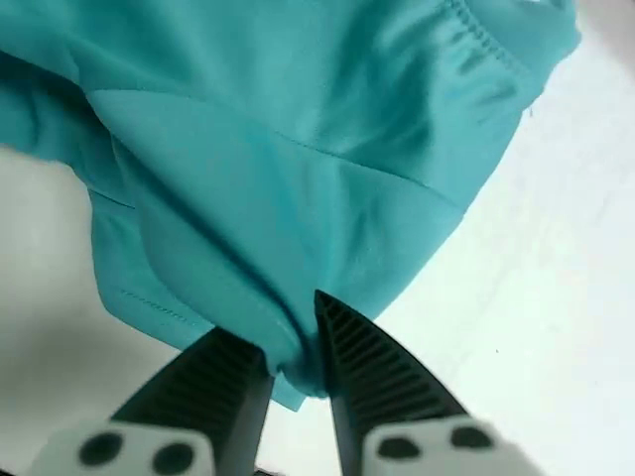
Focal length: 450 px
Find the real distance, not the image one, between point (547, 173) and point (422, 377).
about 14.2 cm
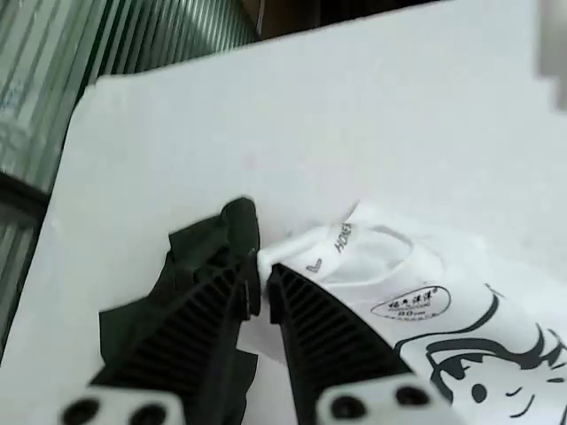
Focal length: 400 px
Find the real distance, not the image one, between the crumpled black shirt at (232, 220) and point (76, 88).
about 43.6 cm
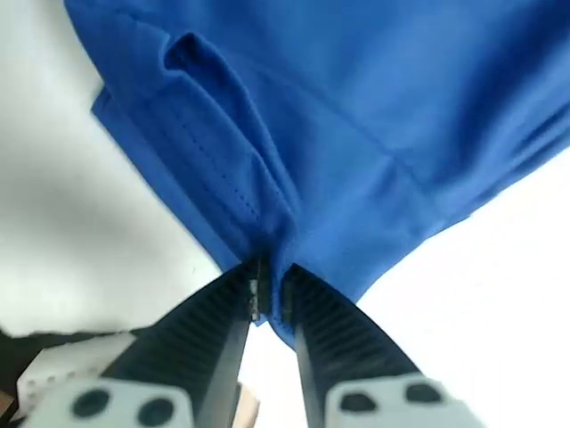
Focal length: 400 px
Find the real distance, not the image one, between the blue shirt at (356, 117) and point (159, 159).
about 7.3 cm
